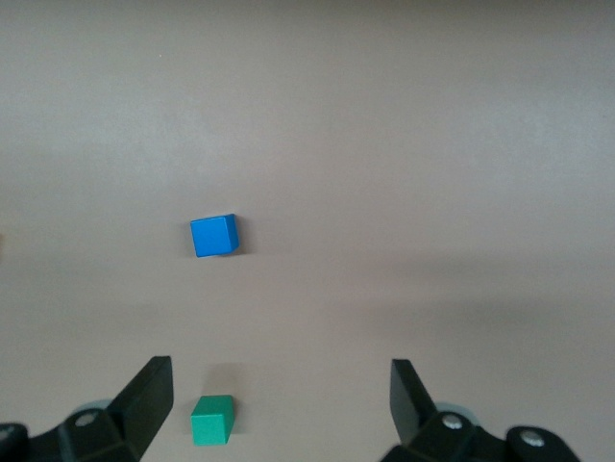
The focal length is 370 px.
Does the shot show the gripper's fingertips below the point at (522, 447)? no
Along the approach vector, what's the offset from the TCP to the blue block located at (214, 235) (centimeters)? 33.9
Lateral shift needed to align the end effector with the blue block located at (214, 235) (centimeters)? 11.3 to the left
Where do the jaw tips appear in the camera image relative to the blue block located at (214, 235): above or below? below
